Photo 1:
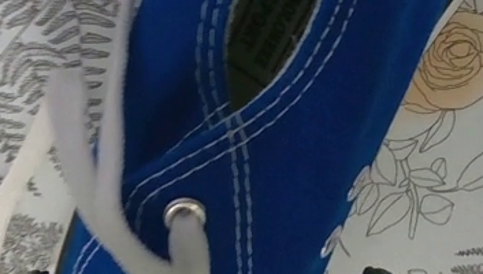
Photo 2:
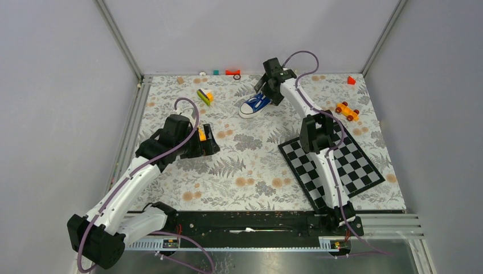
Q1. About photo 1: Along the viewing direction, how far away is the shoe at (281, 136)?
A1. approx. 12.1cm

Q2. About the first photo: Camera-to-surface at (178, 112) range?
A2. approx. 12.5cm

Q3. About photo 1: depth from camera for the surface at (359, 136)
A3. approx. 12.3cm

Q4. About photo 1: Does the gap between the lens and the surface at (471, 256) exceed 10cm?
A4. yes

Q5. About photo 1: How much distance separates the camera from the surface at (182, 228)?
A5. approx. 12.6cm

